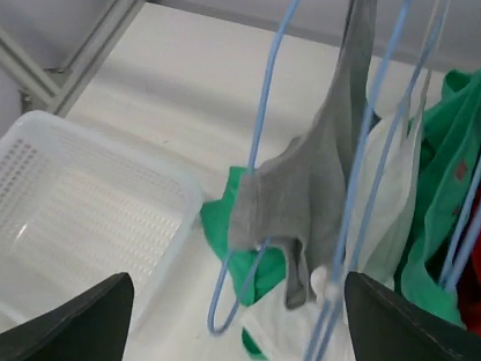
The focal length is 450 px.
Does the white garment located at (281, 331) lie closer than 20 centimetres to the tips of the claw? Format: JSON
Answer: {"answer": false}
